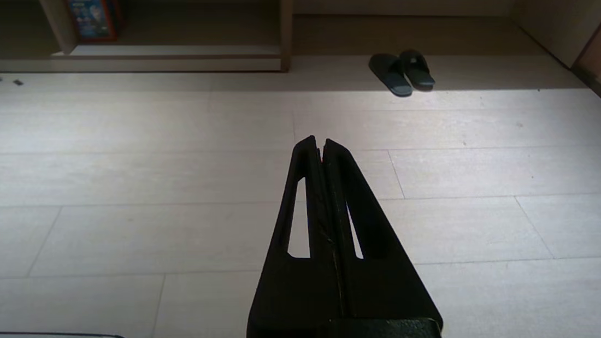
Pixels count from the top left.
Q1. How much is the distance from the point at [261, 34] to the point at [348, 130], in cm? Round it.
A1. 60 centimetres

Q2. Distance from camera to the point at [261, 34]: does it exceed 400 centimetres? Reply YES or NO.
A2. NO

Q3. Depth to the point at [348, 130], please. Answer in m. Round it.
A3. 1.14 metres

